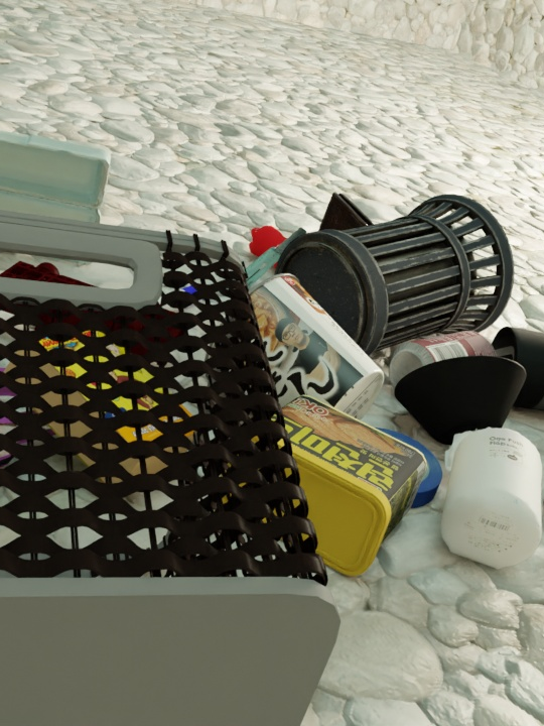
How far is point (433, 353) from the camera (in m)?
0.919
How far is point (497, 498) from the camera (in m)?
0.730
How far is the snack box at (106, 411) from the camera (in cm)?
70.7
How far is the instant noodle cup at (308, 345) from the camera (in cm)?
82.3
